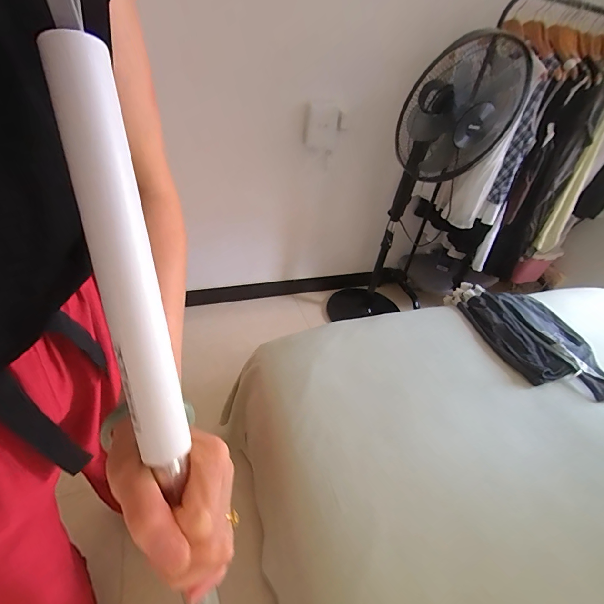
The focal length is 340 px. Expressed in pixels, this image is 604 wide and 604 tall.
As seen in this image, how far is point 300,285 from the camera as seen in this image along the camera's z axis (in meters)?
1.772

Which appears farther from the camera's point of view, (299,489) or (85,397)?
(299,489)

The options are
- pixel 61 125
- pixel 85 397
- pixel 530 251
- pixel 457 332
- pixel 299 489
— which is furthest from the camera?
pixel 530 251

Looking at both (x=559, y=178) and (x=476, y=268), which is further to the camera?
(x=476, y=268)

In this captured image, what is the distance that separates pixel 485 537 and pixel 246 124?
156.9 centimetres

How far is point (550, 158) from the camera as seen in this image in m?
1.268

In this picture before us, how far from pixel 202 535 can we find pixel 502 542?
0.737 metres

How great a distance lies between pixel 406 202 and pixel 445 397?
0.795m

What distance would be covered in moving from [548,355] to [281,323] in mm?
1081

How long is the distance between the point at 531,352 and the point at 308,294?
40.77 inches

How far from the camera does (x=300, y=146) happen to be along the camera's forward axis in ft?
4.693

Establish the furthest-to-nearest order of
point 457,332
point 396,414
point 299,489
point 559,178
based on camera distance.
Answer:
point 559,178
point 457,332
point 396,414
point 299,489

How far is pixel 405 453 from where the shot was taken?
733 millimetres

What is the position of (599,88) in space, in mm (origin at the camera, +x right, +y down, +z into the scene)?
(955, -683, 1105)

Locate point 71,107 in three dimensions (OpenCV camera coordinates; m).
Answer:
(-0.107, -0.090, 0.160)

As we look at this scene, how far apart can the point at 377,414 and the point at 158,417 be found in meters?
0.683

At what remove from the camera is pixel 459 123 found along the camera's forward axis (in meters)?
1.023

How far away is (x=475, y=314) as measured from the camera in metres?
1.071

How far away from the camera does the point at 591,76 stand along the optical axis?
1.122 m

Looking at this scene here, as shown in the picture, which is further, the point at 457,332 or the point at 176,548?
the point at 457,332

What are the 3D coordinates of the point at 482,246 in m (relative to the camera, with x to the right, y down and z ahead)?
(0.767, -0.234, 1.464)

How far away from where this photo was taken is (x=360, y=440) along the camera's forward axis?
72.9 centimetres

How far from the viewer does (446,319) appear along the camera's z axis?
3.540ft
